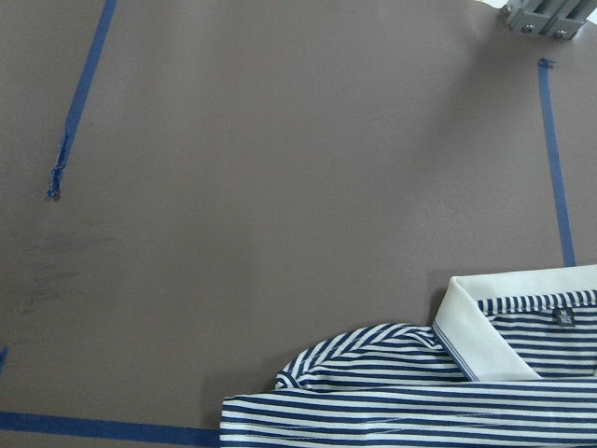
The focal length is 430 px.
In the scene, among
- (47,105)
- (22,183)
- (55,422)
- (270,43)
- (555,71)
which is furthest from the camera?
(555,71)

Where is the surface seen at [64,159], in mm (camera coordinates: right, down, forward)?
(-174, -50, 322)

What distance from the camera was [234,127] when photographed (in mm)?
348

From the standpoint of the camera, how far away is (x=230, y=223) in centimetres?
31.9

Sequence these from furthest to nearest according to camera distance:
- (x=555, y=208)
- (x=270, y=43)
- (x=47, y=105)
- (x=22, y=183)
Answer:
1. (x=270, y=43)
2. (x=555, y=208)
3. (x=47, y=105)
4. (x=22, y=183)

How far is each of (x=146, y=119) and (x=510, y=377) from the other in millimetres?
322

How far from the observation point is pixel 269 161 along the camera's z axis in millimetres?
341

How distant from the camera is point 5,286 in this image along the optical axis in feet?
0.939

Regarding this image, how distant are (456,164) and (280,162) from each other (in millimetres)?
147

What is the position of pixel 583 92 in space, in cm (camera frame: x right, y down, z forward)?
(26.7, -12.6, 40.5)

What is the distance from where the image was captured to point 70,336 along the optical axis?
28.0 centimetres

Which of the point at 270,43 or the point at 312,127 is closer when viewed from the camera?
the point at 312,127

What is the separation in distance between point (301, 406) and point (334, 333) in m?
0.054

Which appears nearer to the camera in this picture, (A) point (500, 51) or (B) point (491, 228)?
(B) point (491, 228)

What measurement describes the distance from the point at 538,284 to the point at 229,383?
0.779 feet

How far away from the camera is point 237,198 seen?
327 millimetres

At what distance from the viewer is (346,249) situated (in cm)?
32.2

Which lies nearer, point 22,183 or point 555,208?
point 22,183

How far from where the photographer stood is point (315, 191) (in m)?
0.336

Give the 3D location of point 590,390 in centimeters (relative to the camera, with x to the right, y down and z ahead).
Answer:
(19.0, 10.7, 28.1)

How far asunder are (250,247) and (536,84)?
308 mm

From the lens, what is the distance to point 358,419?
0.266 metres

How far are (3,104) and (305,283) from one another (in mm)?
269
